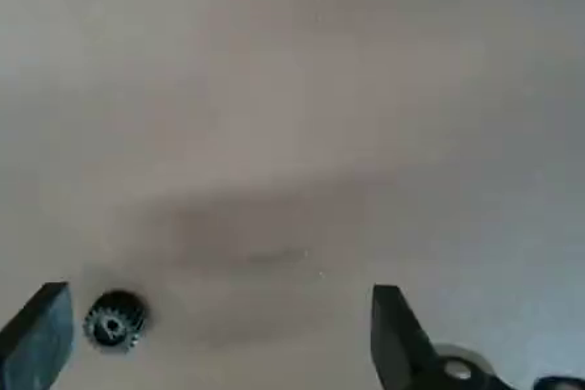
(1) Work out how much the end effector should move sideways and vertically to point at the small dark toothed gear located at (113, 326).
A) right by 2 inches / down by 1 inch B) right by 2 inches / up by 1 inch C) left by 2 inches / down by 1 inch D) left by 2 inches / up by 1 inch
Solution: C
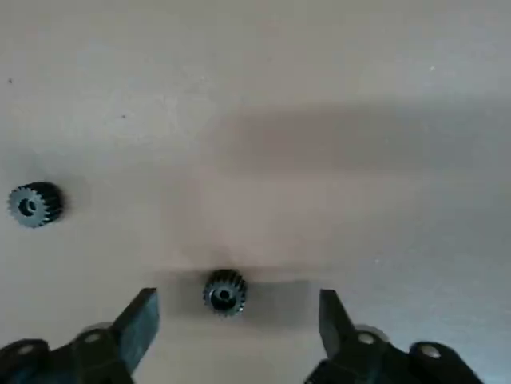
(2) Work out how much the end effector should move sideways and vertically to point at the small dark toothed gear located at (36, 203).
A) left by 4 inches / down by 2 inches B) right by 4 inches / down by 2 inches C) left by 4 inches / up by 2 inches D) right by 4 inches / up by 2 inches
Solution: C
